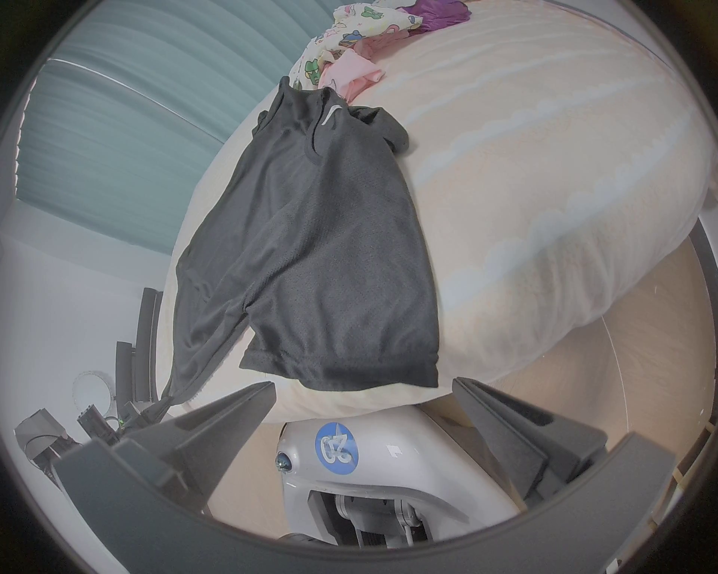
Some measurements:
the point at x=359, y=252 camera range: 12.5 cm.
nearer the camera, the point at x=276, y=247 or the point at x=232, y=125: The point at x=276, y=247.
camera-to-point at x=252, y=224 distance: 22.1 cm.
the point at x=270, y=352 camera depth: 14.4 cm.
the point at x=445, y=184 observed depth: 10.4 cm.
the point at x=252, y=224 distance from the point at x=476, y=373: 27.3 cm.
the point at x=476, y=373 distance from viewpoint: 9.9 cm.
